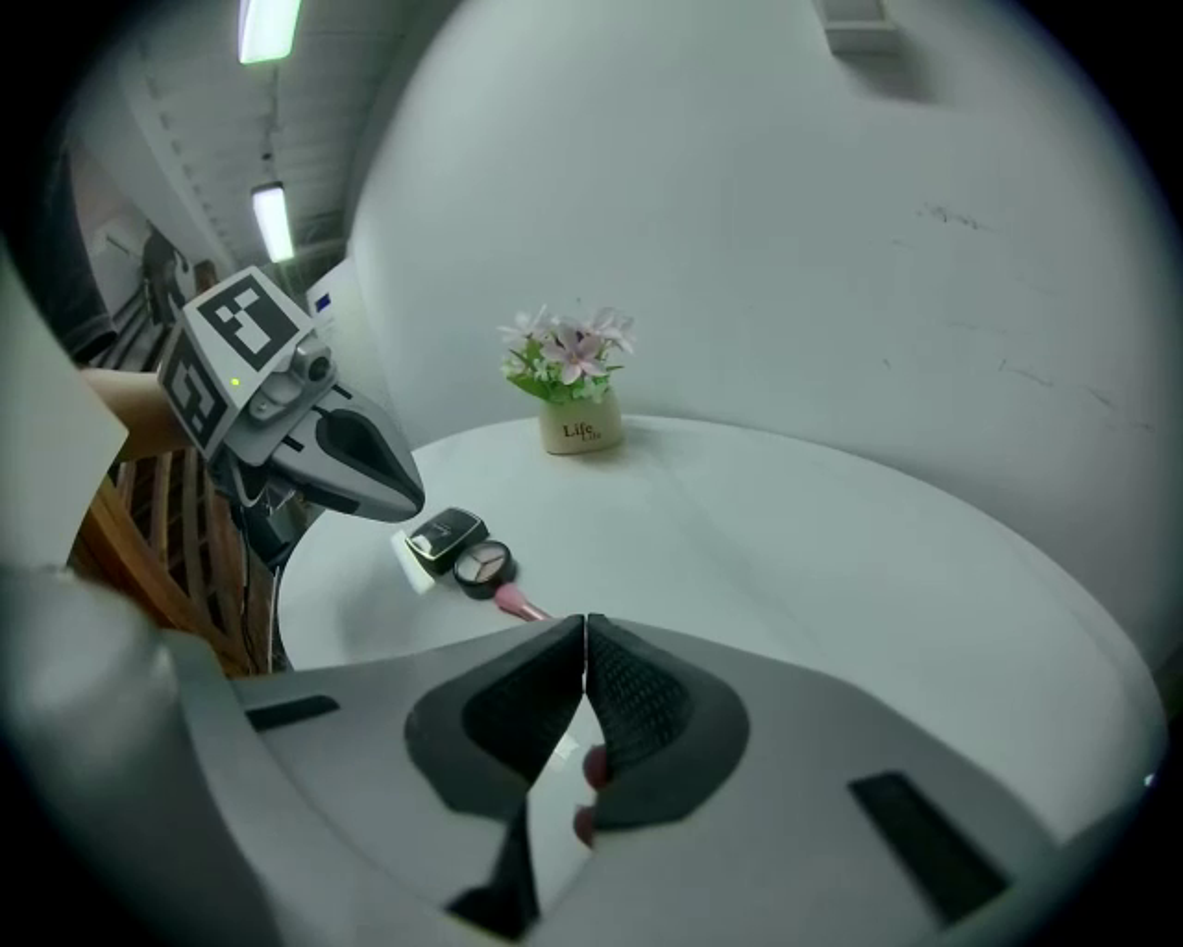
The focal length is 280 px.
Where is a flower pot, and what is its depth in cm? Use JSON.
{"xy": [581, 426], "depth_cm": 37.3}
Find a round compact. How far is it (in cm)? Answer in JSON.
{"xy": [483, 566], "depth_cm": 20.8}
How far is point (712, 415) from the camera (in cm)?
43.2
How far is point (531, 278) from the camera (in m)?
0.538
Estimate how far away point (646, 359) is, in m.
0.466
